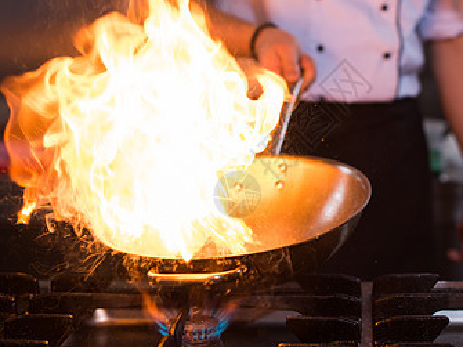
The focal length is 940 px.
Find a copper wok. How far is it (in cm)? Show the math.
Pixel: (277, 224)
Endpoints: (141, 279), (365, 177)
Size in pixels = √((365 − 141)² + (279 − 177)²) = 246 px
True size ≈ 33.0 cm
Depth = focal length × true size ÷ size in pixels = 940 × 33.0 ÷ 246 = 126.1 cm
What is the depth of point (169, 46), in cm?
134.1
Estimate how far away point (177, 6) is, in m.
1.349
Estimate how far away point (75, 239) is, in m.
1.275
